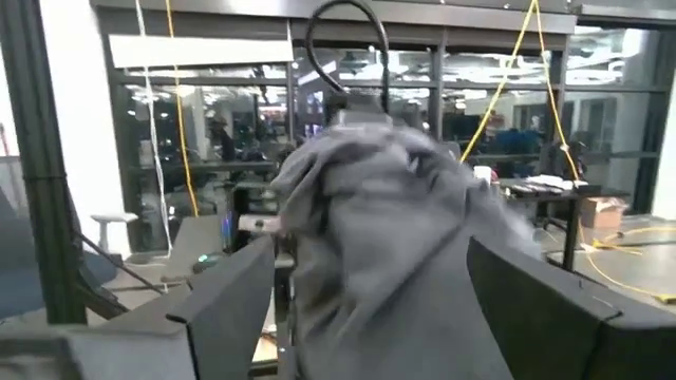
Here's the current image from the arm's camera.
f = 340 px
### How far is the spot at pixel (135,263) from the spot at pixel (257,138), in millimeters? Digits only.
1669

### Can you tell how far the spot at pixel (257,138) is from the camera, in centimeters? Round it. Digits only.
348

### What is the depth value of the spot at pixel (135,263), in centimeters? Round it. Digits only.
325

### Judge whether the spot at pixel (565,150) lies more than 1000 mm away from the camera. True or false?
true

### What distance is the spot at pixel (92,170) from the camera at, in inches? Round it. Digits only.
115

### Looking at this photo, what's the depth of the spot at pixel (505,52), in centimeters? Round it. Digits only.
355

